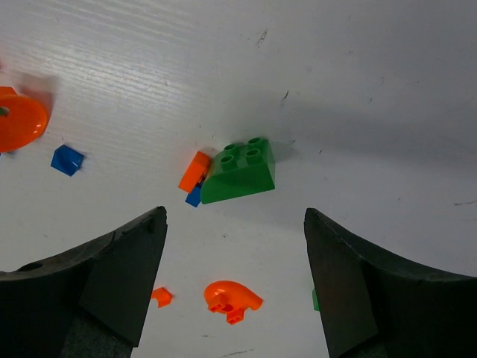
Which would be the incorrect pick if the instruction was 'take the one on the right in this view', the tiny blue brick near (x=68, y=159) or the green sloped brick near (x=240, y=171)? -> The tiny blue brick
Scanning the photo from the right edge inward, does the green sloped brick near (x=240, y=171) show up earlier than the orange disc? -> Yes
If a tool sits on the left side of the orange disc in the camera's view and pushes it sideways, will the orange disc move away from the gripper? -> No
